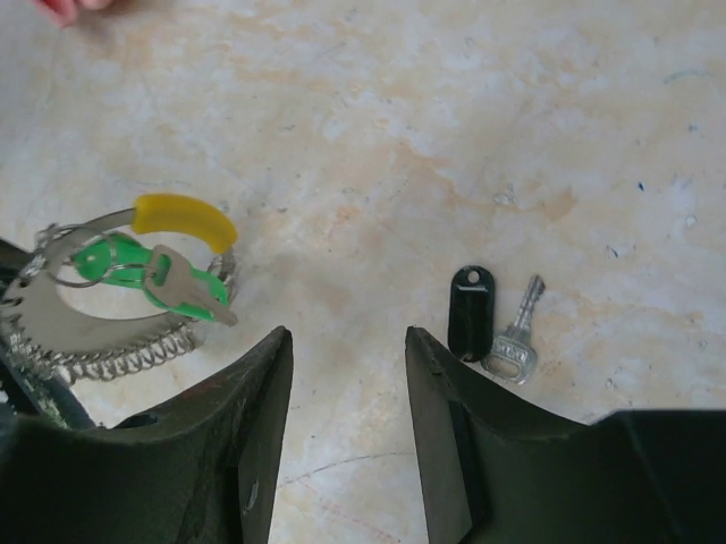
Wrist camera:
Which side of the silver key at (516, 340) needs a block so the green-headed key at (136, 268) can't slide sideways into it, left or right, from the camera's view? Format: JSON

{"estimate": "left"}

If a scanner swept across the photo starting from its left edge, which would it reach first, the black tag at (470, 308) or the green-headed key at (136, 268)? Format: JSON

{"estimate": "the green-headed key"}

